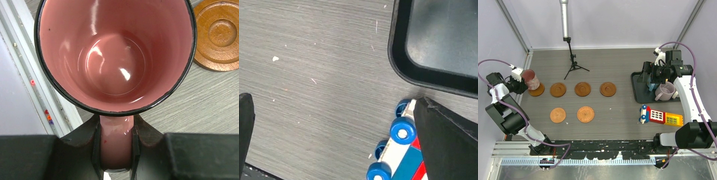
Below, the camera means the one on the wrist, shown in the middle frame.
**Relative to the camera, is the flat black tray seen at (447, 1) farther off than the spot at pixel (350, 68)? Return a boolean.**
False

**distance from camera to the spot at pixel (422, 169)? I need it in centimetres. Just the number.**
32.8

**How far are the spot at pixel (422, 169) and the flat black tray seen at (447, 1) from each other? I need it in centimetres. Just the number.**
18.2

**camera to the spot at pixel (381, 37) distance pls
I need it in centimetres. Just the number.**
34.1

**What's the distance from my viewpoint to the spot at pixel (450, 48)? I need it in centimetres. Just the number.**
31.9

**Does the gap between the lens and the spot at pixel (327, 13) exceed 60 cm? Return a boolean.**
False

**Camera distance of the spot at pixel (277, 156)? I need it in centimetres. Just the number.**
45.4

